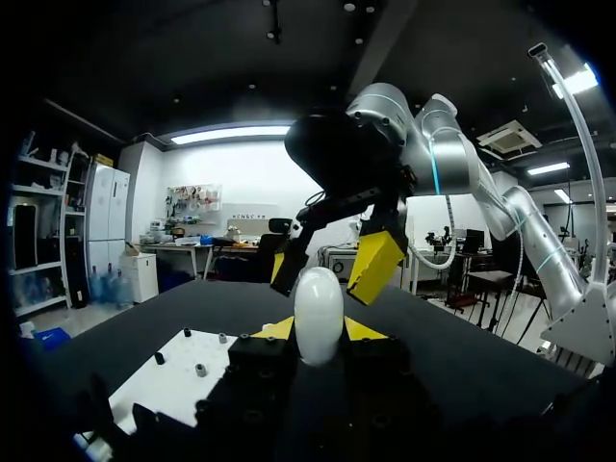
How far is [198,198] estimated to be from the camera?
9.410 ft

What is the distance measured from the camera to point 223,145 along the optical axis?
294.2 centimetres

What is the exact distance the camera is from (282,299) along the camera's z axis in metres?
0.47

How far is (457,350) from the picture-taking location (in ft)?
0.72

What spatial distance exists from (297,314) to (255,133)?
3164 millimetres

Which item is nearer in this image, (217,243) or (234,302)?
(234,302)

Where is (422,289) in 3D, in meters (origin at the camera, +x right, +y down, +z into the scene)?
(1.732, 0.813, 3.171)

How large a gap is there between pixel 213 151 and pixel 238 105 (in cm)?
92.3

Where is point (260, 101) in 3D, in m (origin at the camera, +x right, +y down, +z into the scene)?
(-1.018, -2.316, 2.637)

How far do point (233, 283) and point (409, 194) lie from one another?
0.60m

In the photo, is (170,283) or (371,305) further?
(170,283)

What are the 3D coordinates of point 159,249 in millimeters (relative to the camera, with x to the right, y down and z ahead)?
(-2731, 122, 2595)

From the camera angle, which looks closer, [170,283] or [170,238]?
[170,283]

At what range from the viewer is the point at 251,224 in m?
2.97

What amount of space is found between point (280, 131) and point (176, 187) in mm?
2092

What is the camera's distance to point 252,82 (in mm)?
2259

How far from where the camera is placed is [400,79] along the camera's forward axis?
2.24 m

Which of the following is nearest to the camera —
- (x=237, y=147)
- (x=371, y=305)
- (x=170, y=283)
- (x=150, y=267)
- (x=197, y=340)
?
(x=197, y=340)

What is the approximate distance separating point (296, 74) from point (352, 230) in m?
2.51

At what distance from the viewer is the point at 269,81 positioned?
229.4cm

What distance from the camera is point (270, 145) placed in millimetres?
3031

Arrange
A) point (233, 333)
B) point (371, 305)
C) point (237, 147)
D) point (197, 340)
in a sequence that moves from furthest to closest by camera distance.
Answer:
point (237, 147), point (371, 305), point (233, 333), point (197, 340)

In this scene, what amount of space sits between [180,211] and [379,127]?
365.5 cm
